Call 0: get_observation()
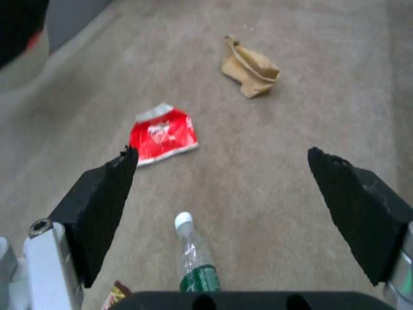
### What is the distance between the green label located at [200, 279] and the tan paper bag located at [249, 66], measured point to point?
Around 41.5 cm

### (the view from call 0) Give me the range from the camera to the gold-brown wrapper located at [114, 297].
Around 34.1 cm

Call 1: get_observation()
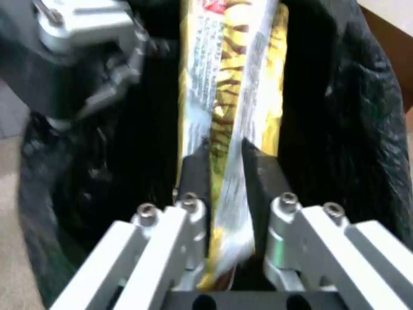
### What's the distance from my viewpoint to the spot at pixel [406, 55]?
Around 77.8 cm

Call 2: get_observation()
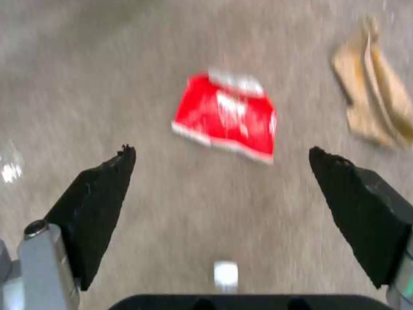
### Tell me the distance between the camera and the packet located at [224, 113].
Around 32.9 cm

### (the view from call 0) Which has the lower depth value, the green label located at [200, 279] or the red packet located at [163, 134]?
The green label

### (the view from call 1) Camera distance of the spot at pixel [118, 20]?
Around 15.3 cm

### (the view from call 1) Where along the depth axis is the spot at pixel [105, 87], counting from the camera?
Around 16.6 cm

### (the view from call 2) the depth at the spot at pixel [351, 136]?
Around 39.0 cm

